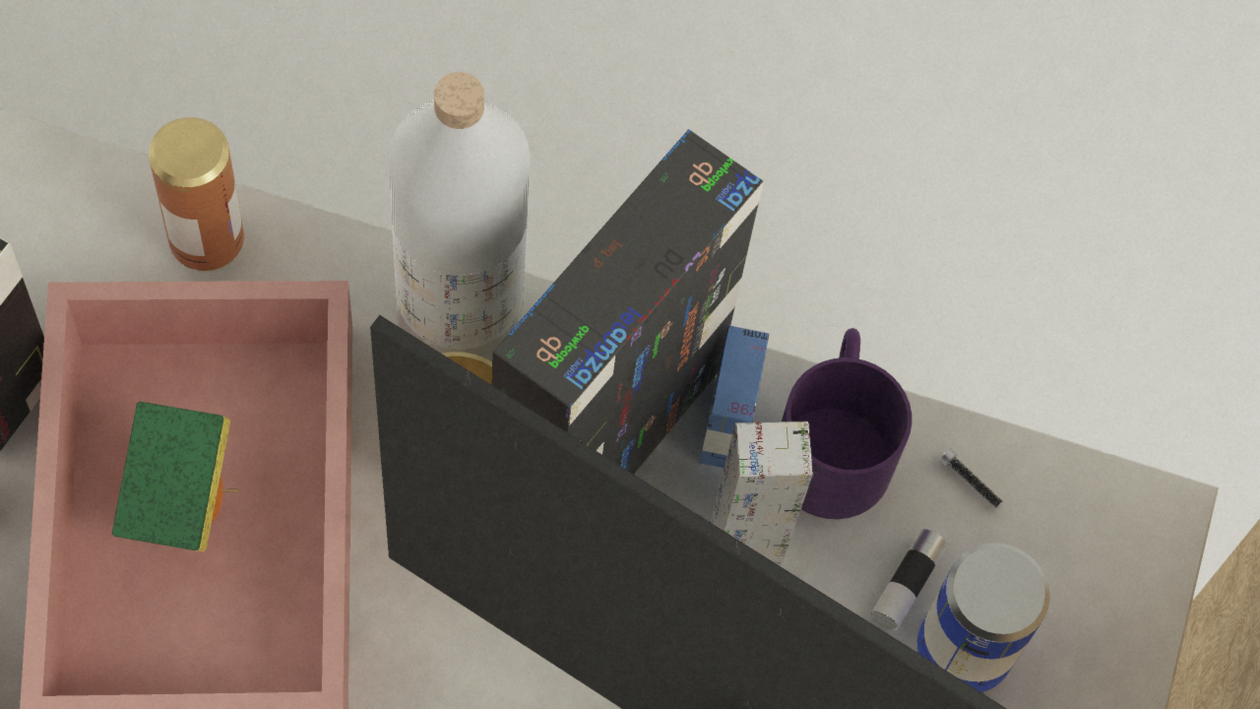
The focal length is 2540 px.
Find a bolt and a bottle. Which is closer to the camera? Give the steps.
Bolt: pixel (970, 477), depth: about 175.2 cm
Bottle: pixel (459, 219), depth: about 155.9 cm
Compare the depths: 155.9 < 175.2
Answer: bottle
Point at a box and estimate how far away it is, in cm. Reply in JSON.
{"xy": [639, 308], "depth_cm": 148.7}
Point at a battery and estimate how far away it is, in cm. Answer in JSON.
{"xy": [909, 579], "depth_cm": 170.6}
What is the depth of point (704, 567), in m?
1.25
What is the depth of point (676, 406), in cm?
172.8
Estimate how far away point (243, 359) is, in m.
1.76
